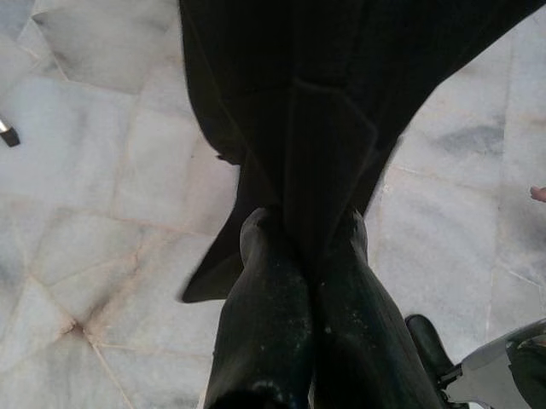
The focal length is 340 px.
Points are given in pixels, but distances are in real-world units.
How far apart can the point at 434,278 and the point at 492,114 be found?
1.430 feet

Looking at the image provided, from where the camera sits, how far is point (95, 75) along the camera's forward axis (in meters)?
0.761

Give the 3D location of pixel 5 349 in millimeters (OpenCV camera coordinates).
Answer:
(-476, 251, 599)

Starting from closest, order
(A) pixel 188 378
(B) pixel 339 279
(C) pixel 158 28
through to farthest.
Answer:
(B) pixel 339 279
(A) pixel 188 378
(C) pixel 158 28

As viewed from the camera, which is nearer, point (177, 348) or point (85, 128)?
point (177, 348)

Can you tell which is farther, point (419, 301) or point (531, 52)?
point (531, 52)

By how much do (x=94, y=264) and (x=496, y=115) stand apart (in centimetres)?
94.9

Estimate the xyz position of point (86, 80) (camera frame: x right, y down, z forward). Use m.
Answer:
(-0.420, -0.283, 0.754)

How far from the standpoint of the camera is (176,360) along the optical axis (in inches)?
23.84

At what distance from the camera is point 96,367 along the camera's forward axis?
0.606 metres

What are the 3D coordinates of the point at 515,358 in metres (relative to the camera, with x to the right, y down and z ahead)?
(0.265, 0.167, 0.376)

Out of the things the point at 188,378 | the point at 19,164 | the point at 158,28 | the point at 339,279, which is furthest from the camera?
the point at 158,28

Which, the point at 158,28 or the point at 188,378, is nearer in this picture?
the point at 188,378

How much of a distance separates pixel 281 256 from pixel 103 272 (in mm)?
669

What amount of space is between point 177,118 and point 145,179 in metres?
0.154

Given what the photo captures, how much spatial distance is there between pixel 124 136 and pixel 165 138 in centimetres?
8.6

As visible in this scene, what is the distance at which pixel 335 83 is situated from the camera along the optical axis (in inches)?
2.89

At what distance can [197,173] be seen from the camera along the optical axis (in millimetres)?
711

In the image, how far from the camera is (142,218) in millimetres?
675

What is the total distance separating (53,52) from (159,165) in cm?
38.2

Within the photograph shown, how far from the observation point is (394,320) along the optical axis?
6.1cm

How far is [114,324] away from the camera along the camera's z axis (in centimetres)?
61.4

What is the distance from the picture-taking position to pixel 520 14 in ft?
0.278
